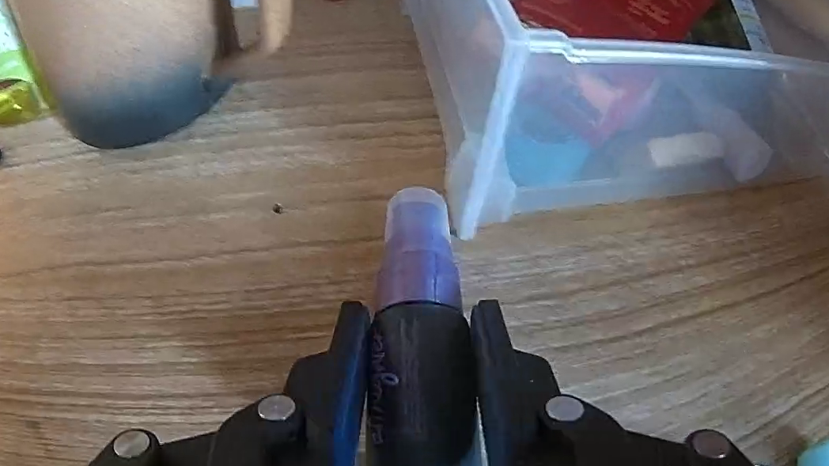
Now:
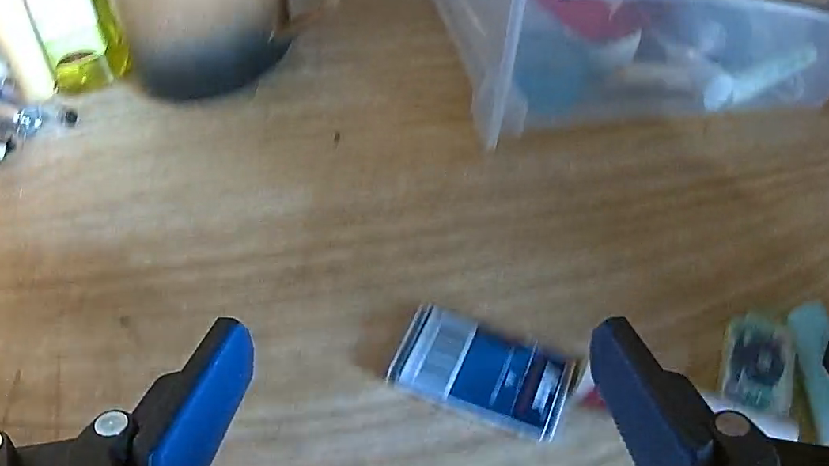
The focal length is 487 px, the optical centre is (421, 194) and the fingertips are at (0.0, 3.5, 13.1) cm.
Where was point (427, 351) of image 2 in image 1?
out of view
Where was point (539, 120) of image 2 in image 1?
[530, 201]
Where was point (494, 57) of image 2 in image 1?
[478, 117]
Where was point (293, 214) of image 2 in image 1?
[216, 314]
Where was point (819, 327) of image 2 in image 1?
out of view
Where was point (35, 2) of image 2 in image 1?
out of view
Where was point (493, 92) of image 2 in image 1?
[474, 164]
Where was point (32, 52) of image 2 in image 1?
out of view
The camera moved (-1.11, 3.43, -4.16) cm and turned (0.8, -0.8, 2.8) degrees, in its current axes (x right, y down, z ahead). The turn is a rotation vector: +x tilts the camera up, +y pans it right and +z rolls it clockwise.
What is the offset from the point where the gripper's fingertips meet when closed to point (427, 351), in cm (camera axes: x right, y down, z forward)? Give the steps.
Match in image 1: out of view, so can't triangulate
Depth by eye ≈ 13.9 cm
Right of the camera ≈ 0.2 cm
Down from the camera ≈ 4.7 cm
From the fingertips = (right, down, depth) − fingertips = (0.2, 4.7, 13.9) − (0.0, 3.5, 13.1) = (0.2, 1.2, 0.8) cm
Between the fingers? maybe
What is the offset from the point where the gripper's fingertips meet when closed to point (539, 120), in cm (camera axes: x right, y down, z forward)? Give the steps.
Match in image 1: (530, 201)
Lens distortion: small
Corrected for the turn = (530, 201) rotated by (-0.8, 0.8, -2.8) degrees = (538, 202)
Disparity in y = 202 − 120 = 82 px
Pixels from centre = 202 − 194 = 8 px
Depth = (focal length × move down − pixels from centre × move ahead) ÷ disparity = (487 × 3.43 − 8 × (-4.16)) ÷ 82 = (1670.41 − (-33.28)) ÷ 82 = 1703.69 ÷ 82 = 20.8 cm
Right of the camera = (x − centre x) × depth ÷ focal length = (539 − 421) × 20.8 ÷ 487 = 5.0 cm
Down from the camera = (y − centre y) × depth ÷ focal length = (120 − 194) × 20.8 ÷ 487 = -3.2 cm
From the fingertips = (right, down, depth) − fingertips = (5.0, -3.2, 20.8) − (0.0, 3.5, 13.1) = (5.0, -6.7, 7.7) cm
Between the fingers? no
